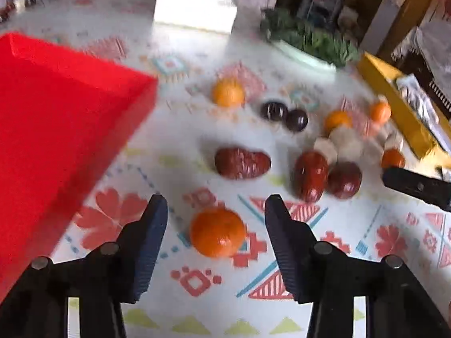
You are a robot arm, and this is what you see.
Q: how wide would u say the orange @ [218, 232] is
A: Approximately 33 mm.
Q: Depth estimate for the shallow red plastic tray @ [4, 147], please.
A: Approximately 147 mm.
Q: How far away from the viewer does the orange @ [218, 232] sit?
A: Approximately 131 mm.
